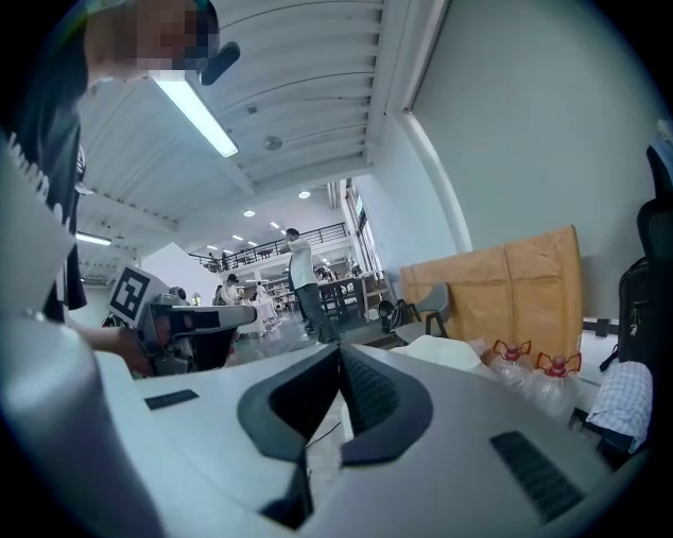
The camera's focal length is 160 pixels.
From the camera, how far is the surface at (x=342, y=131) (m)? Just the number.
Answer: 1.8
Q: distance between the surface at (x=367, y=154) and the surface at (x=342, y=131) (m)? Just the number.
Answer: 0.6
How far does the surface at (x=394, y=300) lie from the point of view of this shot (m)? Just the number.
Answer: 2.4
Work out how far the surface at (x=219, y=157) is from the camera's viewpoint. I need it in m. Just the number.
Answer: 1.4
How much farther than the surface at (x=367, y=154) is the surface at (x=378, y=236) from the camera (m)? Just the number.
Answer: 1.1
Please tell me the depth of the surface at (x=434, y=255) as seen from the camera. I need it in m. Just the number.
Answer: 1.4
